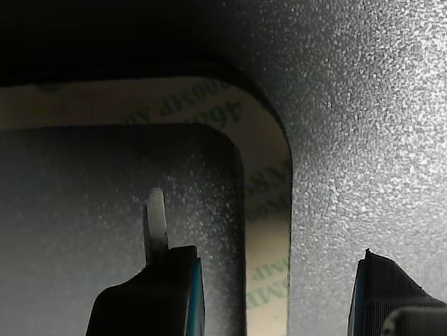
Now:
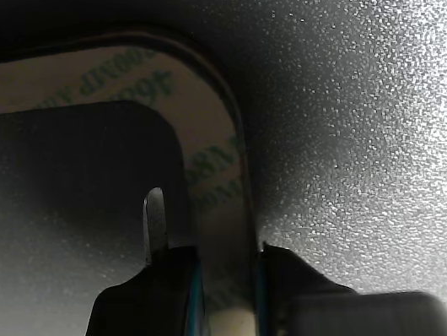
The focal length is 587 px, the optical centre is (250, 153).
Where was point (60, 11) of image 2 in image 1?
[125, 40]
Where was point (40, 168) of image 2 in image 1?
[91, 176]
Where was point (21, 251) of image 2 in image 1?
[62, 248]
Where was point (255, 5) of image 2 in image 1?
[298, 51]
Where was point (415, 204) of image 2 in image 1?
[414, 225]
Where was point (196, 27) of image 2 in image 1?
[245, 65]
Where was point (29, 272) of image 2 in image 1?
[67, 268]
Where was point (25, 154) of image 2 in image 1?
[78, 162]
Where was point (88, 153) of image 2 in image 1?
[138, 165]
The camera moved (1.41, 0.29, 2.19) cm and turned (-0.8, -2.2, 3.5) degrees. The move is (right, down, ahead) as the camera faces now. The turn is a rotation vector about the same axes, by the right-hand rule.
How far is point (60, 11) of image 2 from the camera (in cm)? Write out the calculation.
In image 1: (125, 40)
Lens distortion: too large to triangulate
Depth by eye ≈ 11.6 cm
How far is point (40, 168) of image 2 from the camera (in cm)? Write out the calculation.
In image 1: (91, 176)
Lens distortion: too large to triangulate
Depth by eye ≈ 13.4 cm
